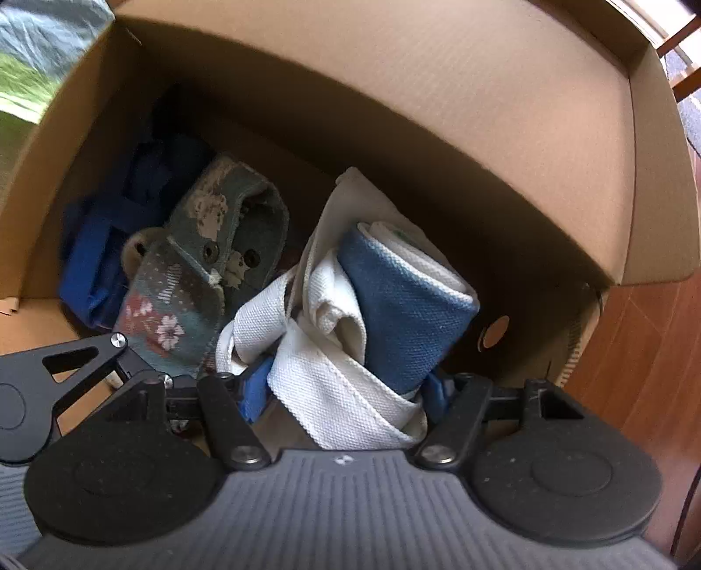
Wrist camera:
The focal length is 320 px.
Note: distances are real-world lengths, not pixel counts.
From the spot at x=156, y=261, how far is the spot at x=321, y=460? Estimated: 6.9 inches.
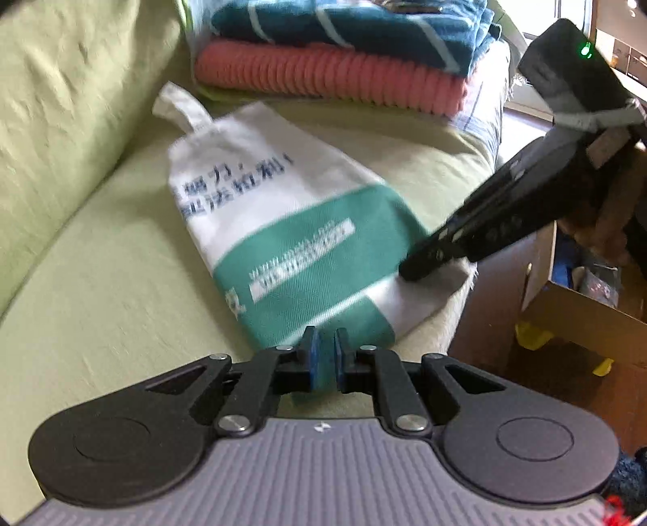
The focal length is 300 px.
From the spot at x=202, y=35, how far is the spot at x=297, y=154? Estimated: 16.9 inches.
